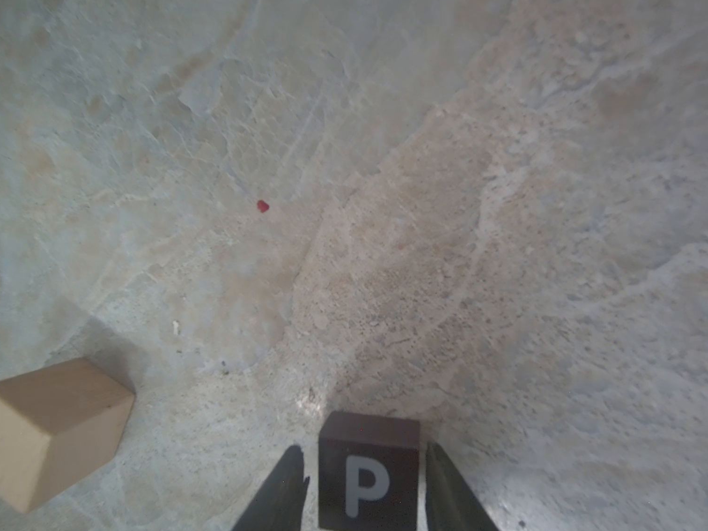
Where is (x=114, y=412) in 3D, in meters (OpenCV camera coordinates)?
(-0.085, 0.049, 0.114)

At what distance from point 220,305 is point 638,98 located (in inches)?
5.33

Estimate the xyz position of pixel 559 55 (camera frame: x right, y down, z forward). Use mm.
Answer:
(55, -52, 84)

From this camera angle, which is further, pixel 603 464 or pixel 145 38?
pixel 145 38

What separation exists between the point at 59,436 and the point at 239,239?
77 mm

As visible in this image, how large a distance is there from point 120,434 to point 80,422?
2.2 cm

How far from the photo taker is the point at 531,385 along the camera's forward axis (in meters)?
0.088

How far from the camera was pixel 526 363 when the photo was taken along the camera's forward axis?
8.8 centimetres

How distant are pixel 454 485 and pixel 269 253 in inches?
3.21

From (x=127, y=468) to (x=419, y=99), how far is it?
0.164 m

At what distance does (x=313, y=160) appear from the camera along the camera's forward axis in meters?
0.101

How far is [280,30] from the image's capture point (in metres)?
0.102

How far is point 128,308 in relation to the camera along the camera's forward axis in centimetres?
12.0

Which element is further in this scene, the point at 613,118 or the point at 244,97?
the point at 244,97

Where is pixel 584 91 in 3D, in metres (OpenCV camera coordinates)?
(0.061, -0.043, 0.083)

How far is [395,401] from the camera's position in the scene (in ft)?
0.321

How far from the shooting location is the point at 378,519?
79 mm

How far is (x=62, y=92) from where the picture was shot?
0.404ft

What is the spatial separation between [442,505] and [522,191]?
0.078 m

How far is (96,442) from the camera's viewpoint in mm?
112

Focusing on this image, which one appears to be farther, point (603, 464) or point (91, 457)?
point (91, 457)
